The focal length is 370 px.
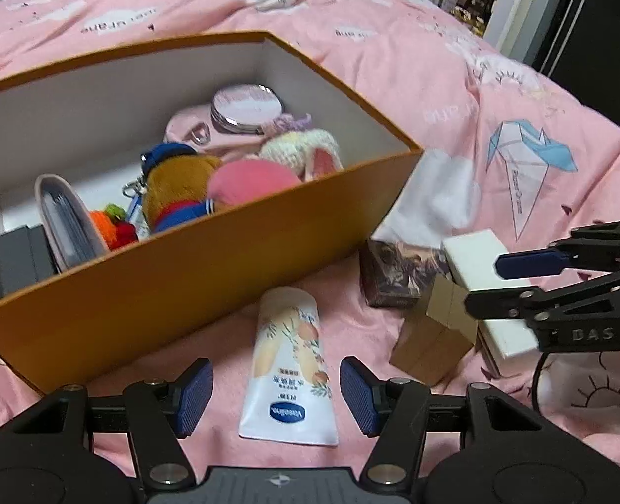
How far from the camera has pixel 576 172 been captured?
325mm

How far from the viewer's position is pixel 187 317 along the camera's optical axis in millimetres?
223

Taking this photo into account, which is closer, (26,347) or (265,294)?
(26,347)

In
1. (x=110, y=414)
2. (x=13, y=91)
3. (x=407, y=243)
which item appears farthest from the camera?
(x=407, y=243)

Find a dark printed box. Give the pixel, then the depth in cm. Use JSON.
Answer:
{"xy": [396, 268], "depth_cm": 32.2}

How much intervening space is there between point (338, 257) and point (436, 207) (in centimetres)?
14.0

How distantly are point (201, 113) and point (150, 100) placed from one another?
0.053m

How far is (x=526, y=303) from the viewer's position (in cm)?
17.3

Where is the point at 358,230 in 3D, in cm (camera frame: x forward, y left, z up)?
(30.3, -4.0, 1.8)

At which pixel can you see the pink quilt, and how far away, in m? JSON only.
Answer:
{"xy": [525, 109], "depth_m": 0.370}

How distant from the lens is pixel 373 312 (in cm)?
30.2

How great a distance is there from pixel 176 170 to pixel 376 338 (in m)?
0.200

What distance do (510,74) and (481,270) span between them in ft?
1.469

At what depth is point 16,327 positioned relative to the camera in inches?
4.77

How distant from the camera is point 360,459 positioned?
20.2 cm

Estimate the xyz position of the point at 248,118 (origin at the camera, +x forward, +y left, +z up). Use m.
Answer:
(0.335, 0.056, 0.128)

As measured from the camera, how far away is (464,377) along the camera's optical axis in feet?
0.867

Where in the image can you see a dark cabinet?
(615, 36)

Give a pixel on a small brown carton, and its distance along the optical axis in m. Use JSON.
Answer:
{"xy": [431, 343], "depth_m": 0.253}

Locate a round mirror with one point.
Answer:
(247, 105)

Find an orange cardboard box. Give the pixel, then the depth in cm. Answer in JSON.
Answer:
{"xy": [178, 268], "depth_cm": 17.7}

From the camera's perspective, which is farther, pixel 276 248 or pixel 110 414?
pixel 276 248

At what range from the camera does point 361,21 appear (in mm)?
819
